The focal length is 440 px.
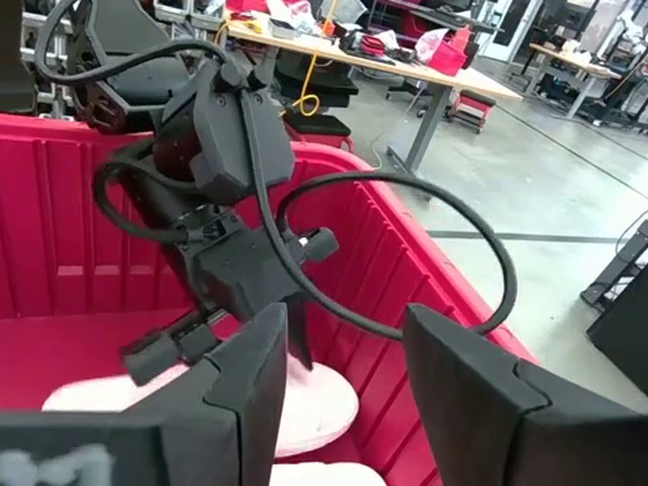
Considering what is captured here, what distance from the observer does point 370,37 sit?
243.4 centimetres

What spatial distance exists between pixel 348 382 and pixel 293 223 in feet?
0.549

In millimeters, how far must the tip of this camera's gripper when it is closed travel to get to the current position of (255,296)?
168

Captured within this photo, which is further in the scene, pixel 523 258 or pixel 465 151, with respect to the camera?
pixel 465 151

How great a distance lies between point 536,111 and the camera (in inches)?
231.94

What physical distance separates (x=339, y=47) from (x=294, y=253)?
2.201 m

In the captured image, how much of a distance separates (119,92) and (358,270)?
0.788 feet

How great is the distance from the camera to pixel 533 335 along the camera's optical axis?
6.819 feet

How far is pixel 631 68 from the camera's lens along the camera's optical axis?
560.7cm

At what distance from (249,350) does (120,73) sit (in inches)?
10.25

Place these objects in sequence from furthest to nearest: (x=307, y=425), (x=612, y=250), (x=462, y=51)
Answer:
(x=612, y=250) > (x=462, y=51) > (x=307, y=425)

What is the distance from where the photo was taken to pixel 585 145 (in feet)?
17.053

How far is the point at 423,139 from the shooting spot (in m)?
2.936

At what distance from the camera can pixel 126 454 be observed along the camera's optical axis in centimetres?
3.4

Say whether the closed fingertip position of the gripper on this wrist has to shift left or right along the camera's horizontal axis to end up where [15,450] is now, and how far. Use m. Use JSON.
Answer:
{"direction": "left", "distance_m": 0.030}

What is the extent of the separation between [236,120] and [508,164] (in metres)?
4.103

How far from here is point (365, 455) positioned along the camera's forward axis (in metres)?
0.382

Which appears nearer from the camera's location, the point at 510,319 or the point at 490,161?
the point at 510,319

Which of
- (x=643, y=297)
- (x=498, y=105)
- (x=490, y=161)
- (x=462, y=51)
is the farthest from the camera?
(x=498, y=105)

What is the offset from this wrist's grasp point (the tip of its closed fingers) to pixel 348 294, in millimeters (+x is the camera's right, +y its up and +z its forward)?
(18, -30, 307)

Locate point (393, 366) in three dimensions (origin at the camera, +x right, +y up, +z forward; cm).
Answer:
(5.4, -9.8, 34.9)

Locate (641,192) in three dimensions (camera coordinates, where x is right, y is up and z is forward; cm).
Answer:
(304.2, 48.5, 433.5)

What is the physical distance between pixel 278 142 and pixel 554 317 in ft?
7.660

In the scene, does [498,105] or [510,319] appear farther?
[498,105]

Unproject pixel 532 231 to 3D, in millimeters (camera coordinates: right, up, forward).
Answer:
(1382, 76, 2981)

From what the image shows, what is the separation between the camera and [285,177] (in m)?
0.261

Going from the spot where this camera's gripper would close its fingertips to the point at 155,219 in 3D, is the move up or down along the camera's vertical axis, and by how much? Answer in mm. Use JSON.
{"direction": "up", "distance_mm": 35}
